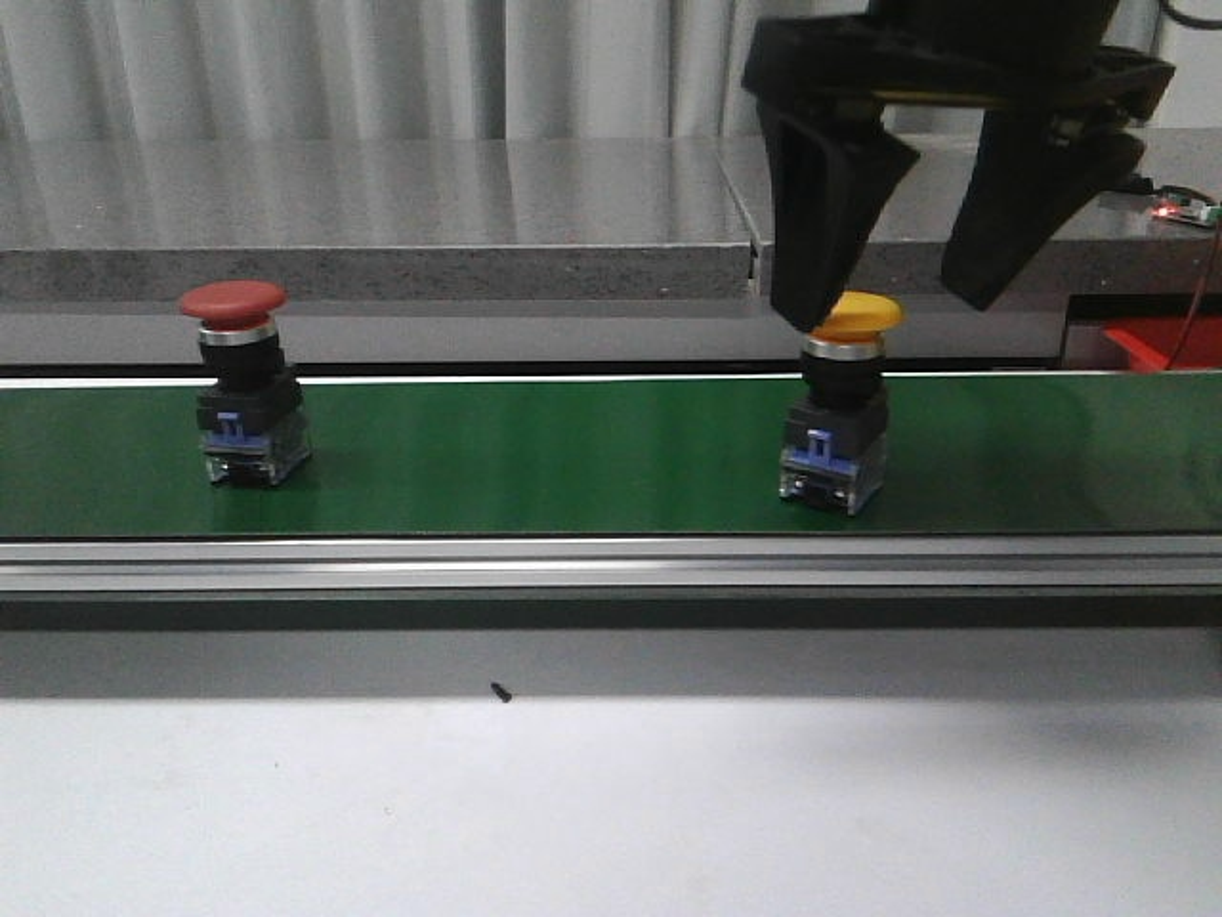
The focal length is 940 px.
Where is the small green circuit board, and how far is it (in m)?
(1171, 199), 0.662 m
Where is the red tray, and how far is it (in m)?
(1146, 339), 0.661 m
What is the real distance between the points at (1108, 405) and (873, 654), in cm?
16.6
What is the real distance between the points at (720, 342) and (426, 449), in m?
0.33
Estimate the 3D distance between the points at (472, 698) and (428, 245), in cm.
37.8
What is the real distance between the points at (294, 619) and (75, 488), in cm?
10.2
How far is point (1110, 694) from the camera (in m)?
0.35
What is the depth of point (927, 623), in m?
0.40
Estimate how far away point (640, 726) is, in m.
0.34
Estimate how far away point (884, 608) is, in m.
0.41
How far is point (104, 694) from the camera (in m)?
0.36
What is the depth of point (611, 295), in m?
0.66
